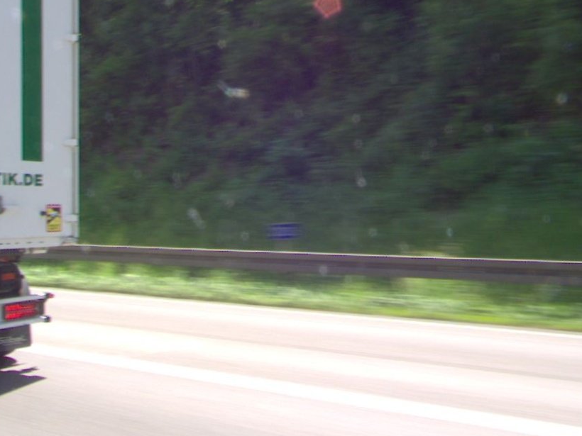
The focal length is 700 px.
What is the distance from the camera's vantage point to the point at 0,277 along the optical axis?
570 centimetres

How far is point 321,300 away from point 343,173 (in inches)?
275

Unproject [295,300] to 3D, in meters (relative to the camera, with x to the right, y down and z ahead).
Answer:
(0.08, 1.21, 10.67)

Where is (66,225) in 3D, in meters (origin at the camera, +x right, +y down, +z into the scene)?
(-1.91, 0.06, 5.97)

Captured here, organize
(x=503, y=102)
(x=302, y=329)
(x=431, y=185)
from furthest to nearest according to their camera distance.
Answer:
(x=503, y=102) → (x=431, y=185) → (x=302, y=329)

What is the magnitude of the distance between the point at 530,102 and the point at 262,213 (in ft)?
24.8

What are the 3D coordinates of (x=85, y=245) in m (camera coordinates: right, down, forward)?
(-1.81, 0.23, 6.17)

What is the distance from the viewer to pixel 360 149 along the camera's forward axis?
1840cm

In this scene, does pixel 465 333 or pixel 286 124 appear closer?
pixel 465 333

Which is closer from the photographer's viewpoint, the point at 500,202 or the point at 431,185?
the point at 500,202

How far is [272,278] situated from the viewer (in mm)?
12844

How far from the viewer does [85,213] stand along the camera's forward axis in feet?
19.9

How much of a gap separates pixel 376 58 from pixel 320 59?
218 centimetres

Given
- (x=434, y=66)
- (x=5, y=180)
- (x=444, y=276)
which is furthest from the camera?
(x=434, y=66)

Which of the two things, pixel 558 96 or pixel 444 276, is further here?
pixel 558 96

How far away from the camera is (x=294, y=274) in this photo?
12.9 m

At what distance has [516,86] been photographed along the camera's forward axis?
17164mm

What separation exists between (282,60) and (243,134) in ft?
9.33

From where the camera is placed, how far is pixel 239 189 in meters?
17.8

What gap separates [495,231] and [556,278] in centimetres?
361

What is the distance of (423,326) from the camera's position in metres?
8.82

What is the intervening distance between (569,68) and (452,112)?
322 cm

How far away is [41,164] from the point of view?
5736 millimetres
